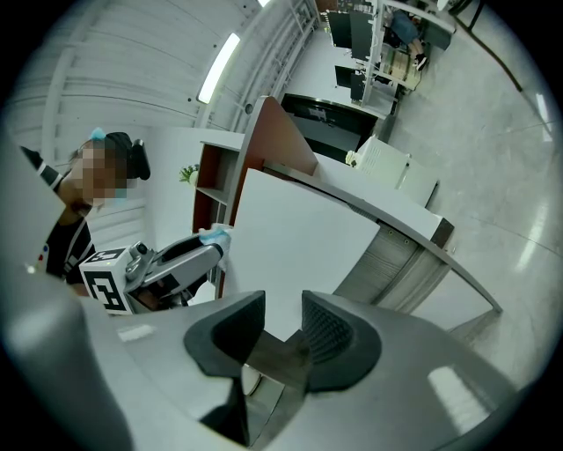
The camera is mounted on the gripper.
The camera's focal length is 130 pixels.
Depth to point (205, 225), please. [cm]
84 centimeters.
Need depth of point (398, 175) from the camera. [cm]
I'd say 58 centimeters.
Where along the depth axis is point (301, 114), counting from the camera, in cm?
Roughly 332 centimeters from the viewpoint.
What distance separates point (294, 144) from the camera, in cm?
25 centimeters, roughly.
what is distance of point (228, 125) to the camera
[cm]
Close to 221 centimeters.
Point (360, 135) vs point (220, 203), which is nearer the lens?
point (220, 203)
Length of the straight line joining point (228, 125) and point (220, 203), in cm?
About 256 centimeters apart.
